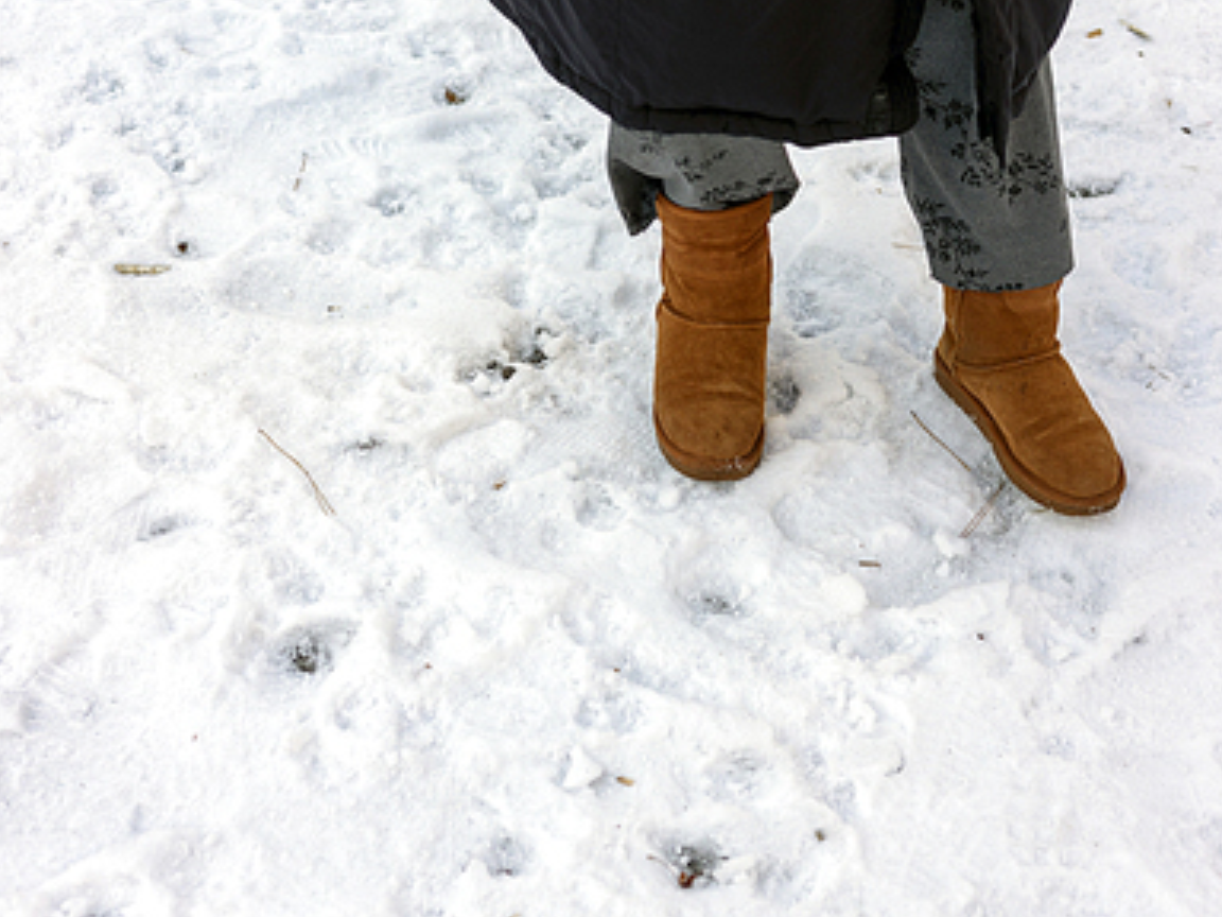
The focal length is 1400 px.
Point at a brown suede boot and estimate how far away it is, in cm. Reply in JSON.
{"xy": [714, 339], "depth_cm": 142.2}
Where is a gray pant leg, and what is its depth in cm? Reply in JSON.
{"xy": [695, 173], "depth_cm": 128.3}
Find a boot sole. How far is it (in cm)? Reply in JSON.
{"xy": [1016, 466], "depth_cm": 139.9}
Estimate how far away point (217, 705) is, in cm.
125.0
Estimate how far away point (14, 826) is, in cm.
118.1
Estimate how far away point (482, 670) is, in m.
1.278
